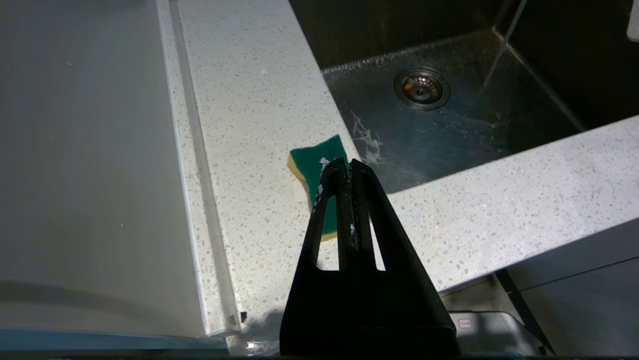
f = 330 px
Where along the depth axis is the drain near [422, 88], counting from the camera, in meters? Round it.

0.66 m or so.

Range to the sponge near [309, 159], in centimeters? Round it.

It's about 32 cm away.

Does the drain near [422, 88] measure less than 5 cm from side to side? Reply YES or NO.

NO.

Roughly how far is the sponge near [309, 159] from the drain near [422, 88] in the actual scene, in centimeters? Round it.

Roughly 44 cm.

